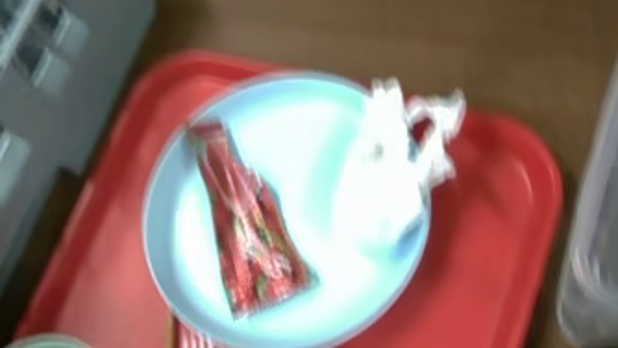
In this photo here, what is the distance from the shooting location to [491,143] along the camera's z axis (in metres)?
0.379

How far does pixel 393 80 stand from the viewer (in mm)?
417

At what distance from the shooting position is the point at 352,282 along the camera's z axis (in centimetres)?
36.0

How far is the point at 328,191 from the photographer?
386 millimetres

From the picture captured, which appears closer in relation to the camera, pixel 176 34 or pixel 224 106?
pixel 224 106

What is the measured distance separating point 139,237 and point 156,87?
11.5 centimetres

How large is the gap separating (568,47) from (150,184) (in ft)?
0.942

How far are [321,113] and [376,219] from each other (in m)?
0.090

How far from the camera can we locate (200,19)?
0.476 m

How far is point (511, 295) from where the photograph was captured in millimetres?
341

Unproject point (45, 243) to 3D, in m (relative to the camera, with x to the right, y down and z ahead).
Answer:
(-0.190, 0.050, 0.421)

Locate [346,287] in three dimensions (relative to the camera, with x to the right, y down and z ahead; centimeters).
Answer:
(2.2, 6.9, 36.0)

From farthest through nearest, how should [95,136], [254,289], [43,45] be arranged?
[95,136]
[43,45]
[254,289]

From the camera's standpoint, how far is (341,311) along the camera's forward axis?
35.4 centimetres

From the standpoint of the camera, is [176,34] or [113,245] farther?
[176,34]

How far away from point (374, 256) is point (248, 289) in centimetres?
7.9

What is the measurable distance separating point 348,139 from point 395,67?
0.067 m

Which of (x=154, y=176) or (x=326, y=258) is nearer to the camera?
(x=326, y=258)

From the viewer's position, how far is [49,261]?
1.368 ft

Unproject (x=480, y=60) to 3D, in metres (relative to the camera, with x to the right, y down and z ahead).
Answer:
(0.113, -0.075, 0.409)

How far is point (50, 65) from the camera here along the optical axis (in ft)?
1.321

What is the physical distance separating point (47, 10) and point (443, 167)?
0.275m

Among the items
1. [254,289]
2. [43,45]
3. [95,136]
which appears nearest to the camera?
[254,289]
